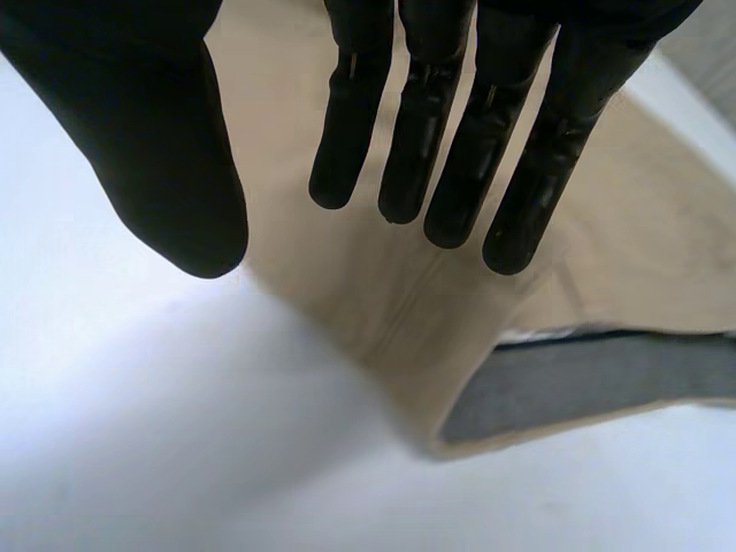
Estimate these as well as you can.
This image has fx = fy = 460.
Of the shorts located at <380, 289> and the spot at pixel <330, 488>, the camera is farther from the shorts located at <380, 289>.
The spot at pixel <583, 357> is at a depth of 0.246 meters.
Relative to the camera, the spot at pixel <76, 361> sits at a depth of 0.162 meters.
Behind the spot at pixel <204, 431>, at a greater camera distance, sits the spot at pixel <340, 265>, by 0.057 meters.
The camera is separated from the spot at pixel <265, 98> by 0.279 meters.
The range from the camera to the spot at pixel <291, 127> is 0.271 meters.
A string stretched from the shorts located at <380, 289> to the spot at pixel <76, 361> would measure 0.126 meters.
